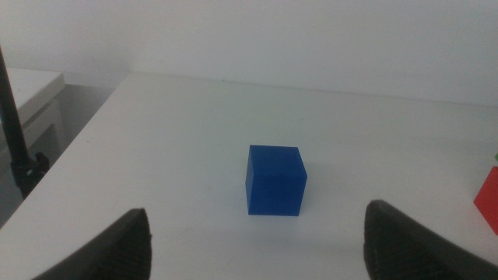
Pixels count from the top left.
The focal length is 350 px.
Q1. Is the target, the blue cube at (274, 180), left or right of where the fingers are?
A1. right

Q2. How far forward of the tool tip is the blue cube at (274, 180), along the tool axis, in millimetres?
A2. 182

